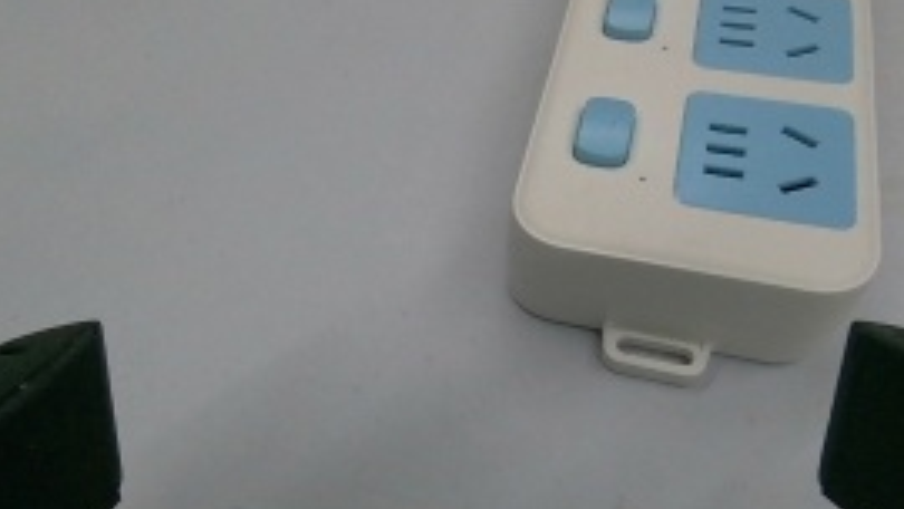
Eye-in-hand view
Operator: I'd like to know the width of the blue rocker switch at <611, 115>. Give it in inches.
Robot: 0.4in
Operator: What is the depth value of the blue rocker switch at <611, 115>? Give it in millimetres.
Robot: 156mm
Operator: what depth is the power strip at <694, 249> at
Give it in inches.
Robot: 5.5in
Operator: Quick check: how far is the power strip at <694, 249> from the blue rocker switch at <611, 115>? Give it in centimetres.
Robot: 3.7cm
